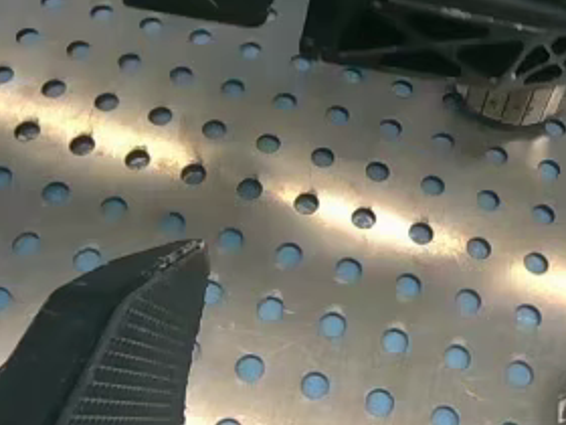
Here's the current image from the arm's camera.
Input: How far from the camera would you say point <243, 345> is?
a) 0.40 m b) 0.19 m c) 0.83 m
Output: b
Input: What depth would a depth sensor at the camera report for point <265, 185>?
a) 0.22 m b) 0.10 m c) 0.06 m d) 0.14 m
Output: a
Input: Point <423, 363> — depth?
a) 0.10 m b) 0.19 m c) 0.05 m
Output: b
Input: Find the depth of point <425, 294>.
a) 0.43 m b) 0.14 m c) 0.29 m d) 0.20 m
Output: d
Input: please estimate depth for point <324, 245>
a) 0.21 m b) 0.11 m
Output: a
Input: At what distance from the camera does point <213, 381> appear?
a) 0.09 m b) 0.84 m c) 0.19 m d) 0.40 m
Output: c
Input: camera to point <207, 393> distance pls
a) 0.36 m b) 0.19 m c) 0.70 m d) 1.36 m
Output: b
